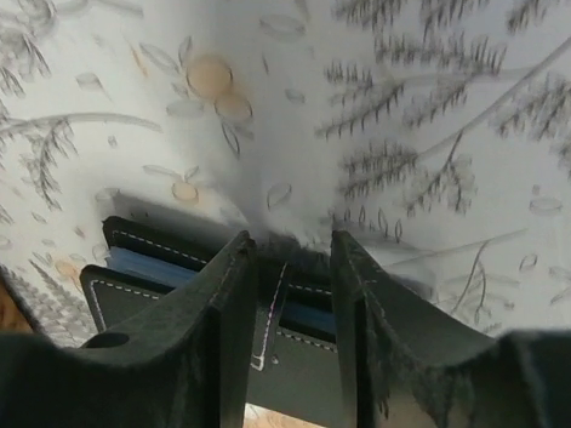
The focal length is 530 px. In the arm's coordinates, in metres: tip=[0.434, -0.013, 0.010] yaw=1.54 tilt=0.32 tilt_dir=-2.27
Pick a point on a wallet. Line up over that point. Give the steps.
Wallet: pixel (296, 374)
Where the gripper would land: (298, 224)
Error right in the picture ≈ 0.003 m
Error up in the picture ≈ -0.055 m
Picture right, in the arm's axes = (cos(yaw), sin(yaw)) = (cos(1.54), sin(1.54)) = (0.031, 1.000)
Picture up, in the arm's axes = (-sin(yaw), cos(yaw)) = (-1.000, 0.031)
Move = error right · picture right + error up · picture up = 0.003 · (0.031, 1.000) + (-0.055) · (-1.000, 0.031) = (0.055, 0.001) m
Target = tip + move = (0.434, -0.013) + (0.055, 0.001) = (0.489, -0.012) m
Length of the move = √(0.055² + 0.001²) = 0.055 m
Already lined up (within 0.02 m)? 0.055 ≥ 0.02, so no
